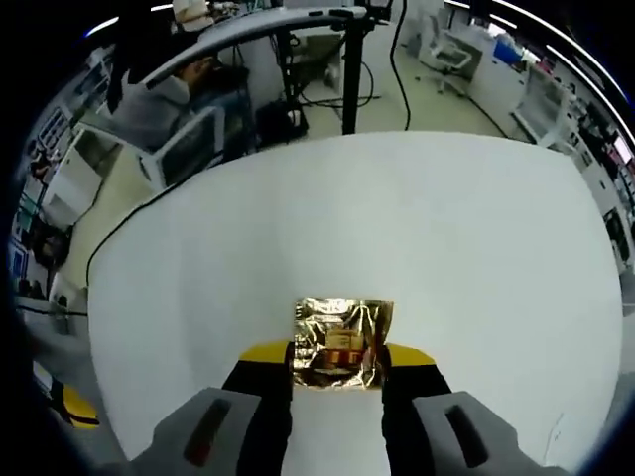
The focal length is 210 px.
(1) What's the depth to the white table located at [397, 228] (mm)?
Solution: around 158mm
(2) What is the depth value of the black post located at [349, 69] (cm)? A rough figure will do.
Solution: around 31cm
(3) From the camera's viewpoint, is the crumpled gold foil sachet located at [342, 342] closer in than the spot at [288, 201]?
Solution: yes
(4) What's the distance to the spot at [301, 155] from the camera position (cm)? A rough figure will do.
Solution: around 19cm
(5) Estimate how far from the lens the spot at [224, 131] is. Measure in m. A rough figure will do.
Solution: around 0.63m
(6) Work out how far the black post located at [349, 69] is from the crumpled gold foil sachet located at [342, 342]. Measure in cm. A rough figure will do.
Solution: around 47cm
